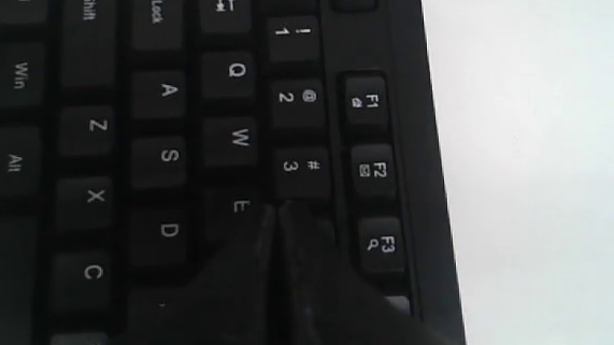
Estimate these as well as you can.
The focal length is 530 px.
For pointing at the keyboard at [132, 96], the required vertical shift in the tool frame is up.
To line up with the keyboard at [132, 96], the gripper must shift left.
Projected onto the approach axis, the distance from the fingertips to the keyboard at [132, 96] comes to 3.8 centimeters.
